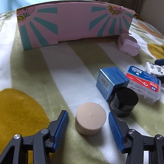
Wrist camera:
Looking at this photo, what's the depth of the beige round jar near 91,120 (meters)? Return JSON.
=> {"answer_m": 0.09}
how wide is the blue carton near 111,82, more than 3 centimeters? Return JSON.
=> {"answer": true}
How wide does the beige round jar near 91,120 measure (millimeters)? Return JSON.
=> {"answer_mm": 31}
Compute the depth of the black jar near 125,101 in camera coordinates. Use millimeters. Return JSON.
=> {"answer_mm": 118}
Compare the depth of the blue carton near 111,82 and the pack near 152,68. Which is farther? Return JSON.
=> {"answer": "pack"}
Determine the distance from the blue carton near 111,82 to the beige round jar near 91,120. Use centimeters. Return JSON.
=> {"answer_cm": 6}
